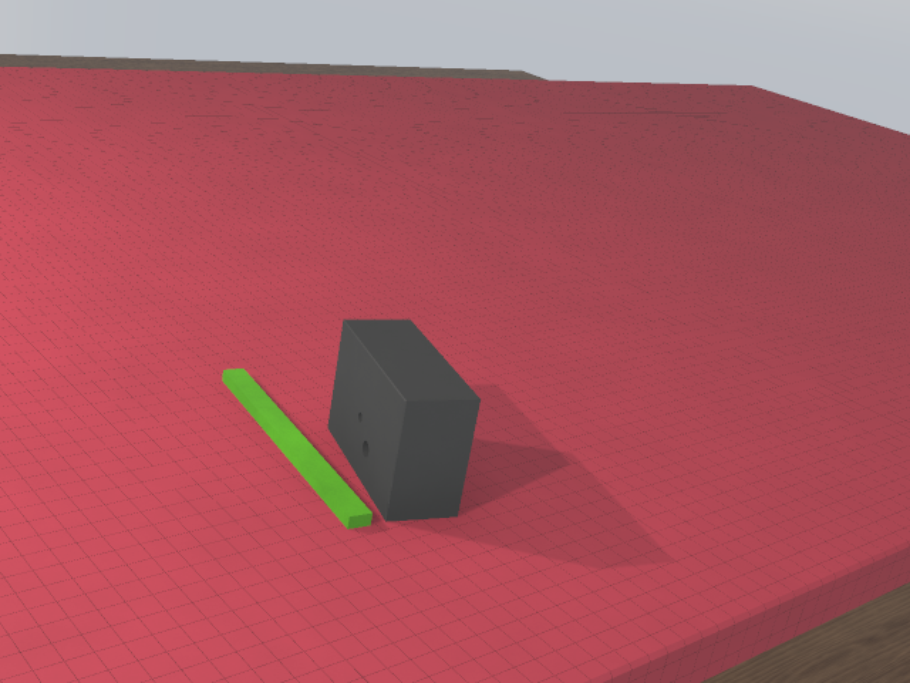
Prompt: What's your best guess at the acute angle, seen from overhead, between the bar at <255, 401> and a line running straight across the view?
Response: about 59 deg

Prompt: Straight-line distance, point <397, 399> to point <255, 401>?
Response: about 116 mm

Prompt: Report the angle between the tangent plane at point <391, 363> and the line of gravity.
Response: about 90 deg

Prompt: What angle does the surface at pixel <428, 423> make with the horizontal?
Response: about 90 deg

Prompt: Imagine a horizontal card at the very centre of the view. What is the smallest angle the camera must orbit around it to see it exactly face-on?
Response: about 68 deg

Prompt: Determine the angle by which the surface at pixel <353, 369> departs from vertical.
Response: about 0 deg

